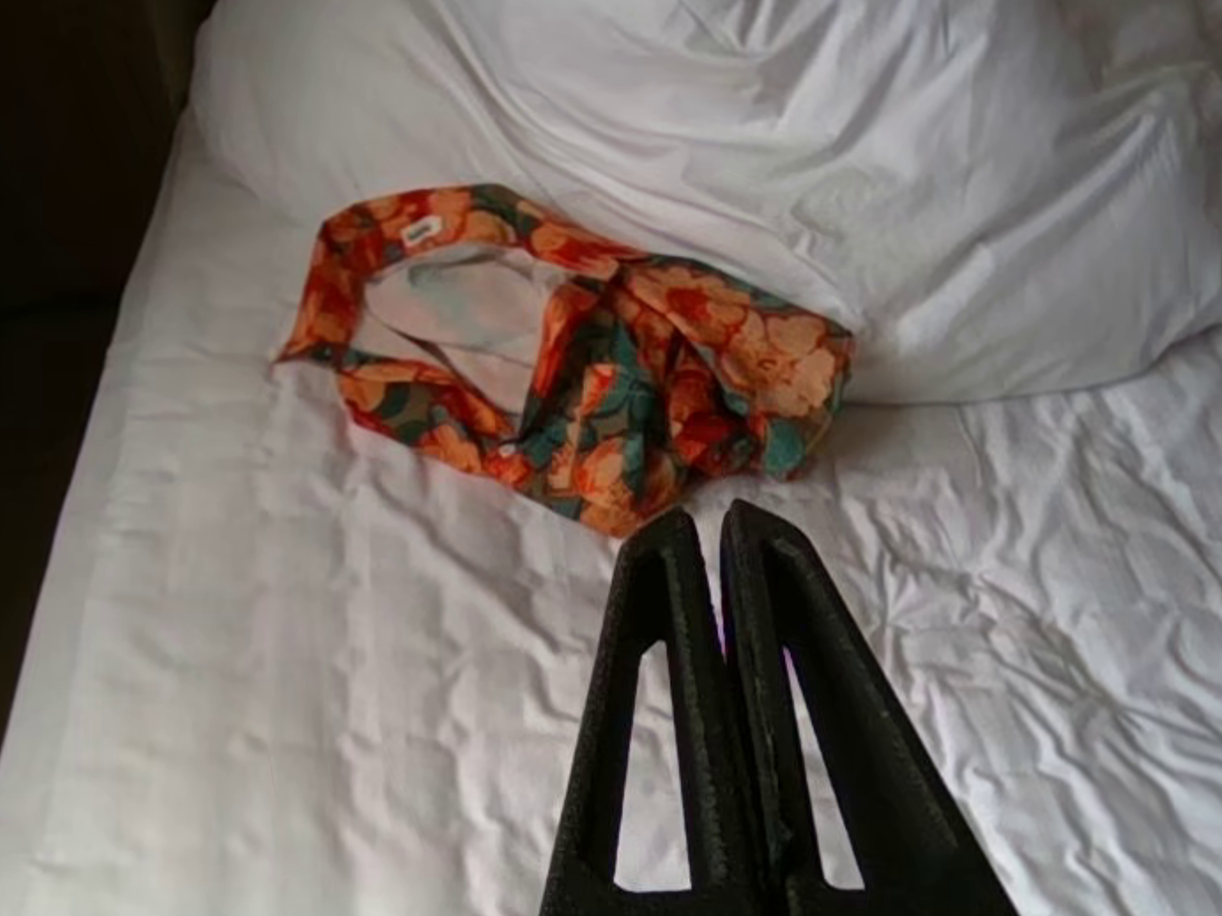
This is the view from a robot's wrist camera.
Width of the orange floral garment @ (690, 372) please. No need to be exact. I'd estimate 0.20 m.
